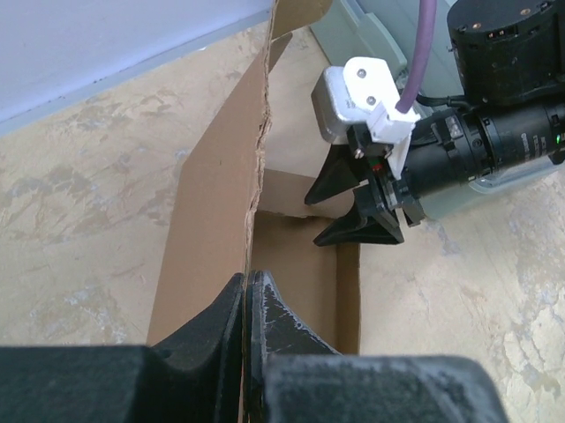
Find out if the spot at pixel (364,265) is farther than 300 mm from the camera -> Yes
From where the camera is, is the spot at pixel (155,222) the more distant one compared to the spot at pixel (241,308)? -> Yes
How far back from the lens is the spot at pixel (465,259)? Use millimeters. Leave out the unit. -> 494
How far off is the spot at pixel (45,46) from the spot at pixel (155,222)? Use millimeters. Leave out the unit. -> 252
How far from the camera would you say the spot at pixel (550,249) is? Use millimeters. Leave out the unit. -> 530
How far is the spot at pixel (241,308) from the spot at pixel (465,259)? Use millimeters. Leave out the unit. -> 460
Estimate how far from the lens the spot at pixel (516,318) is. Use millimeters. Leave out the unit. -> 470
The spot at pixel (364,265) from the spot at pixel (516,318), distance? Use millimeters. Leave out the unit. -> 202
